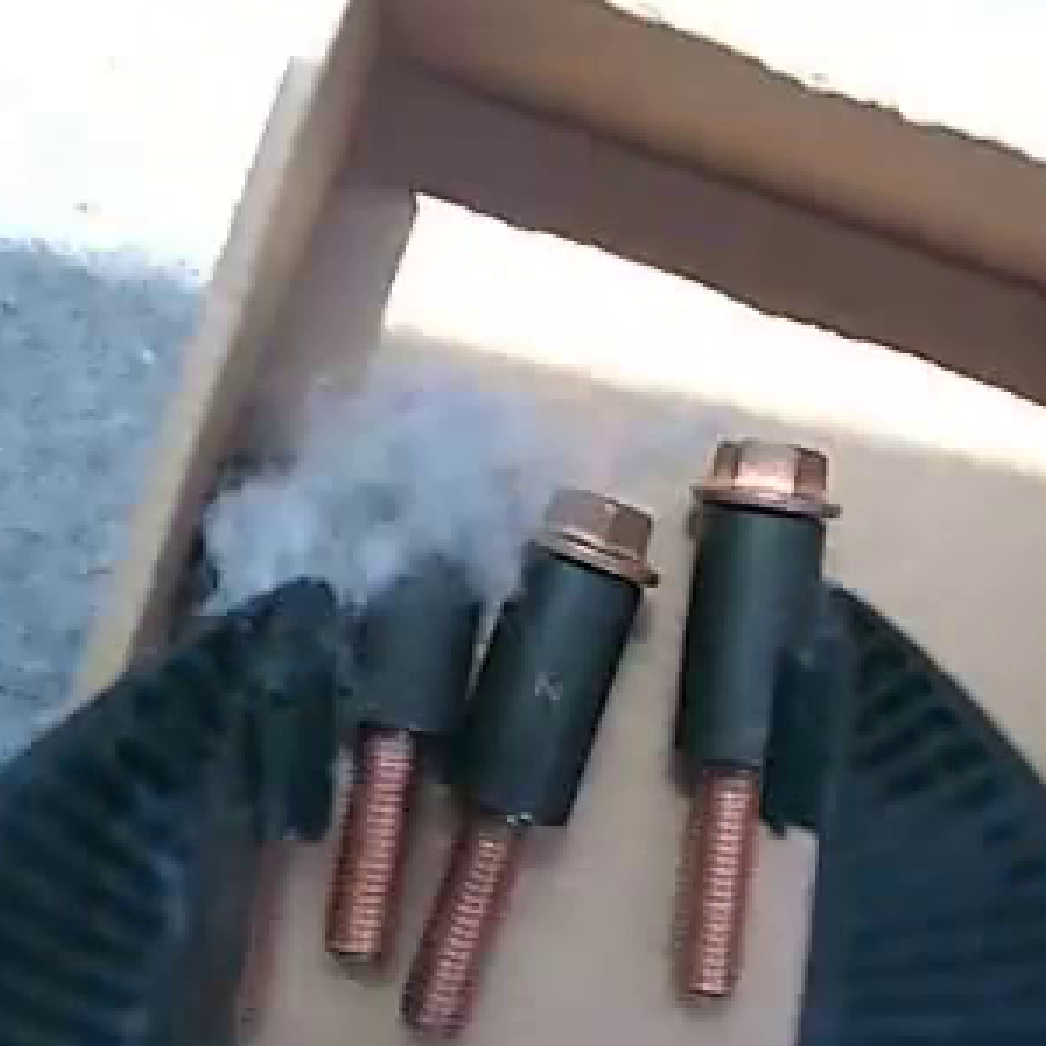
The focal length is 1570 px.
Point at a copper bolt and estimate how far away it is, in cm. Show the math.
Location: (481, 876)
Edges: (426, 1037), (500, 815)
Size in the image = sqrt((500 - 426)^2 + (1037 - 815)^2) = 234 px
Real size ≈ 3.2 cm
Depth = focal length * real size / size in the image = 1570 * 3.2 / 234 = 21.5 cm
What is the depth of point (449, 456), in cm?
22.6
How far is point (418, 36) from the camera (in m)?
0.22
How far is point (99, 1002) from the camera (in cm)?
8.5
